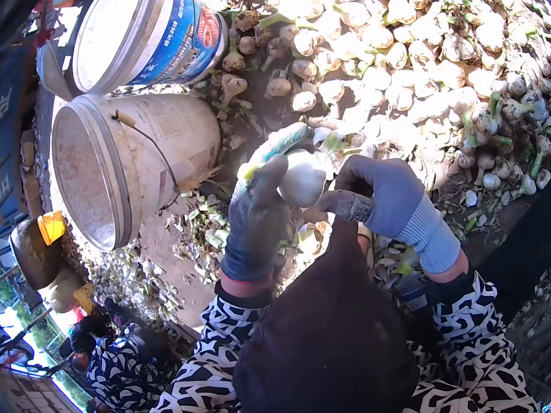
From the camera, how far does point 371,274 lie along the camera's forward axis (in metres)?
0.522

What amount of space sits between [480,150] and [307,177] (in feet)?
1.393

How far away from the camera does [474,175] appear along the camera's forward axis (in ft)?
1.250

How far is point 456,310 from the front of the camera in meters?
0.186

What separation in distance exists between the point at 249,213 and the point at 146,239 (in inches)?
34.17

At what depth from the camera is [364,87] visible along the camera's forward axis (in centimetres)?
41.3

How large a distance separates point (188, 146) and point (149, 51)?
0.730 feet

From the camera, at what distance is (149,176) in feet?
1.175

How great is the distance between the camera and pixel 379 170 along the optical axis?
0.660ft

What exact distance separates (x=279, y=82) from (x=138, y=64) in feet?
0.946

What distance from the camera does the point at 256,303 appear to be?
285 mm

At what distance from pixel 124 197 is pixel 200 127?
0.252 m

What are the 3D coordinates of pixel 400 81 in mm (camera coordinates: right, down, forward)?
(240, -246, 348)

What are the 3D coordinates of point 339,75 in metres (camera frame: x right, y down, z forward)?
(0.136, -0.290, 0.428)

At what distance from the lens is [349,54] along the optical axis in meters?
0.347

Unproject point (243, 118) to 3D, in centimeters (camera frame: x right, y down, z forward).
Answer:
(-8.1, -21.6, 53.1)

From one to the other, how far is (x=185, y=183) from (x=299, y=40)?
14.76 inches

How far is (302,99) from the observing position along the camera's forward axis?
0.430m
